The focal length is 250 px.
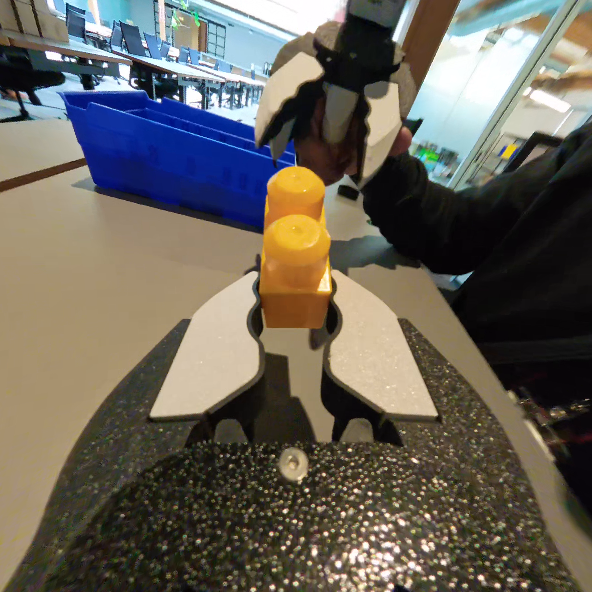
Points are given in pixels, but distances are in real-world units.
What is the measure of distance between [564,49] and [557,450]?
5.481 metres

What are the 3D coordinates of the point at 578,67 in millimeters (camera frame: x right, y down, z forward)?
(3725, -3009, 3277)

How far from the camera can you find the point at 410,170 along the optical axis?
33.8cm

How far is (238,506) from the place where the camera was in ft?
0.145

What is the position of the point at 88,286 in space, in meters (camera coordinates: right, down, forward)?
(-0.181, -0.008, 0.217)

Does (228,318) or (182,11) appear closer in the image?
(228,318)

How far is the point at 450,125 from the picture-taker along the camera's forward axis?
10.121ft

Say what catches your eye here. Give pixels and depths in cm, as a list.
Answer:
- grey table (112, 288): 22.3 cm
- yellow two-stud block (294, 256): 9.2 cm
- blue bin (166, 166): 33.1 cm

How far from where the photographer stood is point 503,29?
306.2cm

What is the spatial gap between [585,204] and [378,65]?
25.4 cm

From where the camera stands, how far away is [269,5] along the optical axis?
4.649 meters

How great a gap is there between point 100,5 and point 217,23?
2.027 m

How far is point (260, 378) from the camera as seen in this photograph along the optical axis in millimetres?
72

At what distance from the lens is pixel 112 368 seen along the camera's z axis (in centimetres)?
17.1

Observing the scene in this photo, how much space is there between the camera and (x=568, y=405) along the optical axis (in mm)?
218

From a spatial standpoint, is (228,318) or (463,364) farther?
(463,364)

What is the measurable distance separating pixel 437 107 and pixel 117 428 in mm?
4625

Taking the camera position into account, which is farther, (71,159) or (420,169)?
(71,159)
